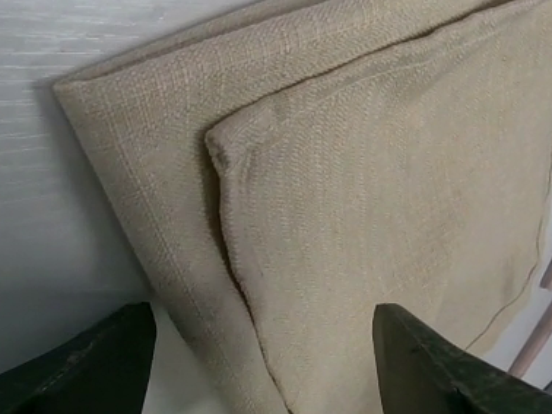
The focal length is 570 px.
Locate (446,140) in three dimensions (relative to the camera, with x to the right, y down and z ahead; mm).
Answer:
(67, -26, 225)

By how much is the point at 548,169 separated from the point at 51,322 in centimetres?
28.8

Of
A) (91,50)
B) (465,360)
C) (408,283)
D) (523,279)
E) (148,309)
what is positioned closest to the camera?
(465,360)

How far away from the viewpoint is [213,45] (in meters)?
0.129

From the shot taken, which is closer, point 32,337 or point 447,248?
point 32,337

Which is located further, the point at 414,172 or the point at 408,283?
the point at 408,283

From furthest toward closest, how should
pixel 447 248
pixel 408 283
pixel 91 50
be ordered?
pixel 447 248
pixel 408 283
pixel 91 50

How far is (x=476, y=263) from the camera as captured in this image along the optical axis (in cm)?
29.5

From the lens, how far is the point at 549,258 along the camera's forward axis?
0.399 meters

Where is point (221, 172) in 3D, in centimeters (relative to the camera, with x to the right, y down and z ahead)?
(-1.3, -0.8, 13.9)

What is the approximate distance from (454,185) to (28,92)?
0.183 m

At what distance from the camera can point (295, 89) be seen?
147 mm

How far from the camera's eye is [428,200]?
0.750 ft

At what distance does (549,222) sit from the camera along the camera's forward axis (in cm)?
36.7

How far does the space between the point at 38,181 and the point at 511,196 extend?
0.823 feet

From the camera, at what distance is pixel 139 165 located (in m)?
0.124

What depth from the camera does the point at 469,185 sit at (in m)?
0.256

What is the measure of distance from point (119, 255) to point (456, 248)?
178mm

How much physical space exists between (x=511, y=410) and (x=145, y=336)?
9.4cm

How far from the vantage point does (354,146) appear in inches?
6.96

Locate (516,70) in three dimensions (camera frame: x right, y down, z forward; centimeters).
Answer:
(10.5, -5.9, 25.1)

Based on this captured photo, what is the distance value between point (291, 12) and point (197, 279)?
2.78 inches

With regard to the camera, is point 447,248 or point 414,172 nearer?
point 414,172
